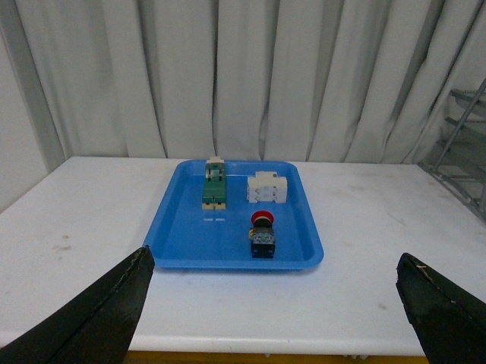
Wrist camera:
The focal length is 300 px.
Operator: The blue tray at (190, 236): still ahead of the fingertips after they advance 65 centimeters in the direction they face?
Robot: no
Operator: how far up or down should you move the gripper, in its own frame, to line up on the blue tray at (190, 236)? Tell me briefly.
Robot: Shift 25.3 centimeters down.
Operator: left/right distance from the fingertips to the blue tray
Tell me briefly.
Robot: Roughly 9.6 centimeters to the left.
